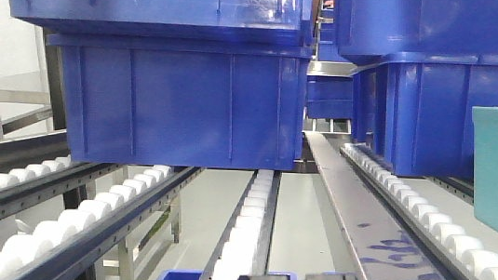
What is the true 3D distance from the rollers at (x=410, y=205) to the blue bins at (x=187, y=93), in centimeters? about 33.1 centimeters
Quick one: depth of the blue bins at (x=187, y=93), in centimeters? about 61.4 centimeters
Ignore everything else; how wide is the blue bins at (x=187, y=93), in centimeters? about 17.5 centimeters
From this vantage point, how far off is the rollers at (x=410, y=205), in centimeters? about 45.3 centimeters
